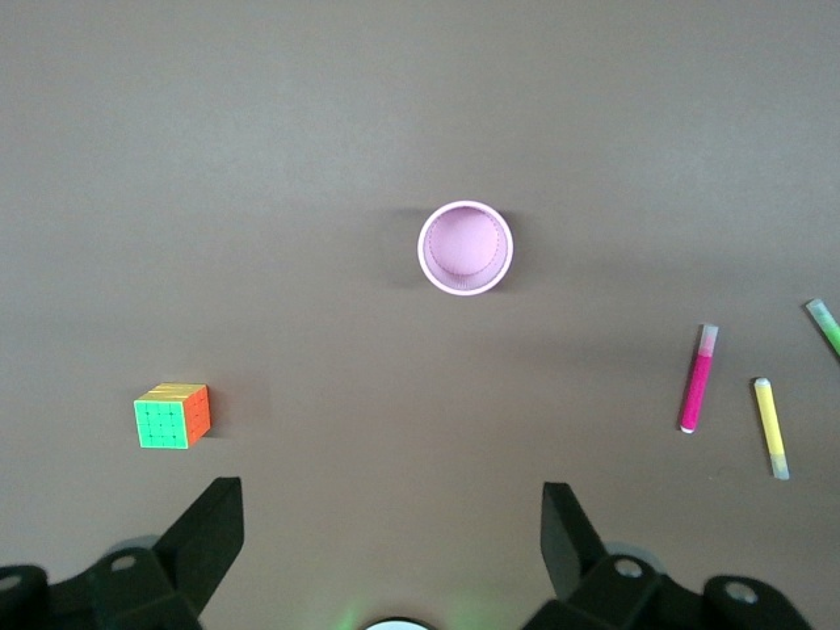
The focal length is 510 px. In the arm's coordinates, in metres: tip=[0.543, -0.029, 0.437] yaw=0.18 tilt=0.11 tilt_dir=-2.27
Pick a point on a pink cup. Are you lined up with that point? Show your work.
Pink cup: at (465, 248)
Going straight down, the gripper lands at: (447, 313)
Offset right in the picture ≈ 0.022 m
Offset up in the picture ≈ 0.075 m
Picture right, in the arm's axes = (cos(yaw), sin(yaw)) = (cos(0.18), sin(0.18)) = (0.984, 0.179)
Picture up, in the arm's axes = (-sin(yaw), cos(yaw)) = (-0.179, 0.984)
Move = offset right × picture right + offset up × picture up = 0.022 × (0.984, 0.179) + 0.075 × (-0.179, 0.984) = (0.008, 0.078) m
Goal = tip + move = (0.543, -0.029) + (0.008, 0.078) = (0.551, 0.049) m
Length of the move = √(0.008² + 0.078²) = 0.078 m
Lined up (within 0.02 m)? 0.078 ≥ 0.02, so no
